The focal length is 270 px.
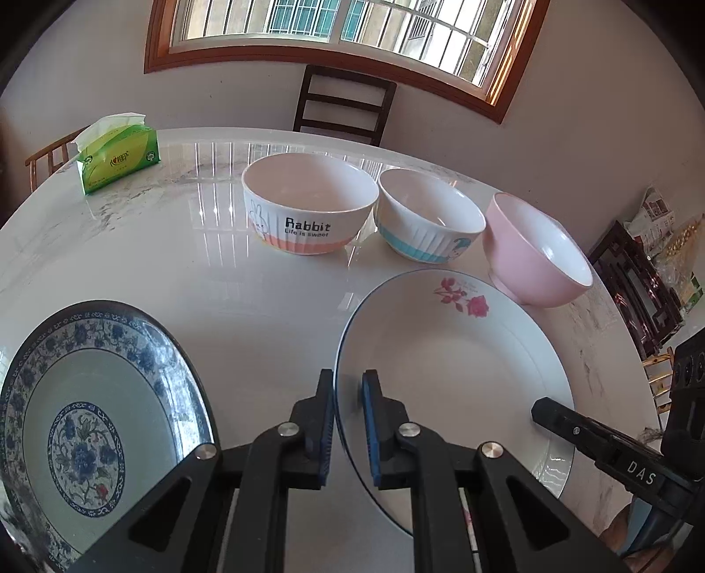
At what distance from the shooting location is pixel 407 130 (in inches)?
36.19

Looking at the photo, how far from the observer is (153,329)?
0.419 ft

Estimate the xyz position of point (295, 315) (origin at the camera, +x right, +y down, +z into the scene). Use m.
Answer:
(-0.037, 0.007, 0.193)

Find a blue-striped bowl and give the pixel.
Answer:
(428, 220)

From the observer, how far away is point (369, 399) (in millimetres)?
99

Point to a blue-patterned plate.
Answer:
(88, 423)

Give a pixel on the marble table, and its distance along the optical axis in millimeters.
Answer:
(176, 273), 190 millimeters

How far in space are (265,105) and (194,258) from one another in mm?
942

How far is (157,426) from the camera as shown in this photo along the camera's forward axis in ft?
0.361

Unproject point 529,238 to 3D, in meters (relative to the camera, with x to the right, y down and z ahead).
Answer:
(0.235, -0.086, 0.284)

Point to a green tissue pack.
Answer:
(116, 154)

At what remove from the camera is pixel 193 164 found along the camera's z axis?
30.8cm

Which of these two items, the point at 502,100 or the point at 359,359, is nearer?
the point at 359,359

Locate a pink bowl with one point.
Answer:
(537, 251)

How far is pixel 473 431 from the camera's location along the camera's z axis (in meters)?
0.142

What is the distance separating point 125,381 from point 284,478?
0.126 metres

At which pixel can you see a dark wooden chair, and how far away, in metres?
[344, 105], 0.815 metres

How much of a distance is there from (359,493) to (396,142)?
1.158 meters

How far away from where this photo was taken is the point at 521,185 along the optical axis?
1103mm

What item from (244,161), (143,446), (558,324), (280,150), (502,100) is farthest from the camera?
(502,100)

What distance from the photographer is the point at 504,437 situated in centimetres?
14.0

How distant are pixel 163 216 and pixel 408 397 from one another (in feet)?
0.937

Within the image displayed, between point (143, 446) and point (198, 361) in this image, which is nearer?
point (143, 446)
